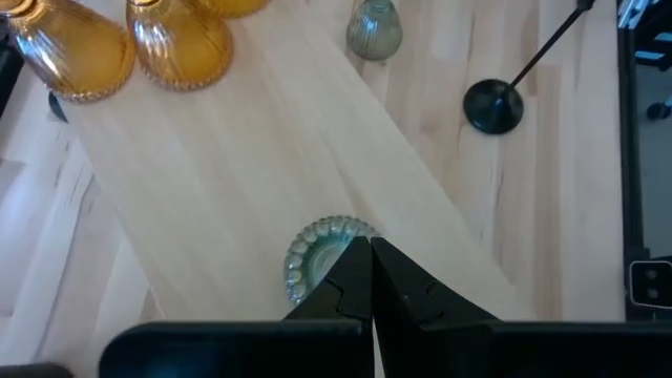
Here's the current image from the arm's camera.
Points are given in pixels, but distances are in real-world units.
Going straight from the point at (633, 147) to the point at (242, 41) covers 45 centimetres.
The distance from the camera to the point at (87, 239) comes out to 37 centimetres.
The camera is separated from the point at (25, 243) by 37 centimetres.
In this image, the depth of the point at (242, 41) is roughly 26 centimetres.
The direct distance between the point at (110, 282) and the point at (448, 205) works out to 36 centimetres.
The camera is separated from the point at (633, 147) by 39 centimetres.
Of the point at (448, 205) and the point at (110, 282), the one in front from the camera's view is the point at (448, 205).
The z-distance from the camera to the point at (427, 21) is 44 centimetres.
